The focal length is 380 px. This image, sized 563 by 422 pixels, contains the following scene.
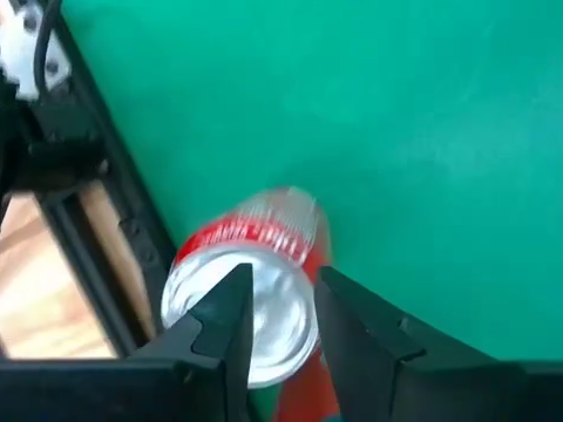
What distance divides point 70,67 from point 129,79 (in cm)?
3.6

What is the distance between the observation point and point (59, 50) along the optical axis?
0.744ft

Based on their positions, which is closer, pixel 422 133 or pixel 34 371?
pixel 34 371

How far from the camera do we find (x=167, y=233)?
0.256m

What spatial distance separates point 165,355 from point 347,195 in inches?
7.67

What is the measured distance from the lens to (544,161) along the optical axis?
8.74 inches

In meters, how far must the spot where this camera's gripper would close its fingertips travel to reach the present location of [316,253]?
0.034

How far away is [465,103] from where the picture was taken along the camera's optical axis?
0.222 meters

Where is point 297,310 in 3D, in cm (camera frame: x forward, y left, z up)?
(12.4, -0.5, -3.2)

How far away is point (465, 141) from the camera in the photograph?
0.739 ft

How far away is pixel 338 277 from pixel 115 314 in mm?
216

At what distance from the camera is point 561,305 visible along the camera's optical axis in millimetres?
234

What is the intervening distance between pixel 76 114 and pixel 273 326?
185 mm

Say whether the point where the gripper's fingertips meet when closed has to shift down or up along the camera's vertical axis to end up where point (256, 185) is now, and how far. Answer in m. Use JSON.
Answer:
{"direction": "up", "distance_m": 0.036}

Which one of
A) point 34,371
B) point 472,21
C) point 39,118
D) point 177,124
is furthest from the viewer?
point 177,124

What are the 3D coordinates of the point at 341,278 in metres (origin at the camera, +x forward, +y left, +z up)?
(0.097, -0.015, -0.017)

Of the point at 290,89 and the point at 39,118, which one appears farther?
the point at 290,89

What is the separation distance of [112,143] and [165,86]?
52 millimetres

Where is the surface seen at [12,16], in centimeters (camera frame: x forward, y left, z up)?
(22.9, 17.3, 12.5)

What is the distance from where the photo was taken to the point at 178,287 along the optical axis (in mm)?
128

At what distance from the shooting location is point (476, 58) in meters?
0.217

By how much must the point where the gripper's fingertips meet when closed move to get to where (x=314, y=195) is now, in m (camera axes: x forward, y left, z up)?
(0.132, -0.020, 0.030)

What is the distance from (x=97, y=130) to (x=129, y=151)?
0.026 metres

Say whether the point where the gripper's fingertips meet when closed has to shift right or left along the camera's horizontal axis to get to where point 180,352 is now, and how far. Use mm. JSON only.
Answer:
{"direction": "left", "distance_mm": 17}

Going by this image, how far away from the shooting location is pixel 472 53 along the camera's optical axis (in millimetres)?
217

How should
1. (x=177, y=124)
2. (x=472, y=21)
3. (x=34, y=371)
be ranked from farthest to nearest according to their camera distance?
(x=177, y=124)
(x=472, y=21)
(x=34, y=371)

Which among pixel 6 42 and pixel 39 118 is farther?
pixel 6 42
